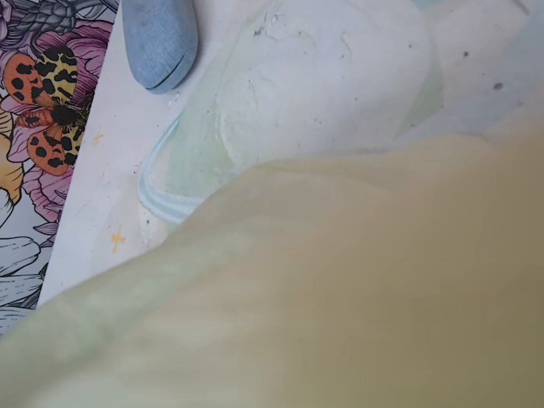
How far do I shift left or right to line up with the case @ (160, 13)? No need to be exact.
Answer: 9 centimeters left.
My hand camera: how far up or down to the case @ (160, 13) from my aim? No need to be exact.
Answer: 10 centimeters up.
